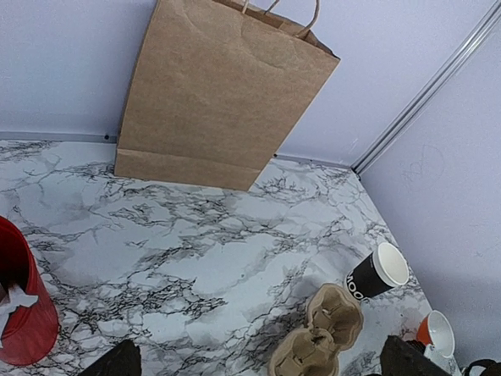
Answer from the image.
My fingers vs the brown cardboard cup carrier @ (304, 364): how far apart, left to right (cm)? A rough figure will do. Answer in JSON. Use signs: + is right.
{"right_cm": 7}
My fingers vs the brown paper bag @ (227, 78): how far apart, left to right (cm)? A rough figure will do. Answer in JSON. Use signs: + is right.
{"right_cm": -4}
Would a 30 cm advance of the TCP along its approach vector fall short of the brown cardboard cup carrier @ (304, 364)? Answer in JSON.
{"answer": false}
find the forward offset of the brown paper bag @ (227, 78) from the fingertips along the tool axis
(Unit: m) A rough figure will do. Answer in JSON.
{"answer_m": 0.32}
